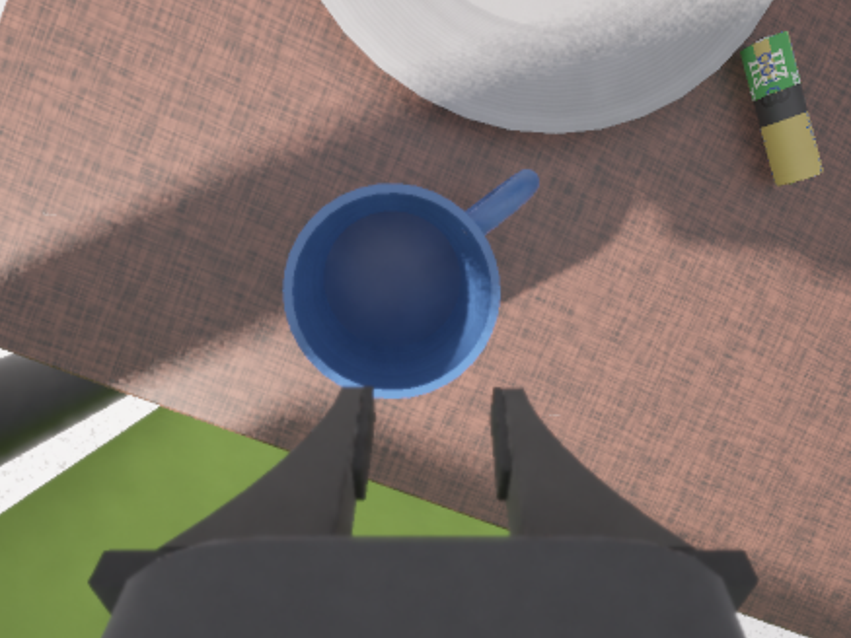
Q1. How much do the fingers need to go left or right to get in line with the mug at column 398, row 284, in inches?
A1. Left: 0.8 inches

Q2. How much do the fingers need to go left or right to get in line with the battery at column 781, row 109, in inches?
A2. Right: 6.6 inches

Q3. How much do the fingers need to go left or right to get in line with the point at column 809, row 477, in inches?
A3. Right: 8.2 inches

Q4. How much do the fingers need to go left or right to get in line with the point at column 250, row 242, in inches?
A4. Left: 3.5 inches

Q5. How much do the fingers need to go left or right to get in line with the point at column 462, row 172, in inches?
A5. Right: 0.5 inches

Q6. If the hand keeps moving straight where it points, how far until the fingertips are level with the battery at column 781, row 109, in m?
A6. 0.175 metres

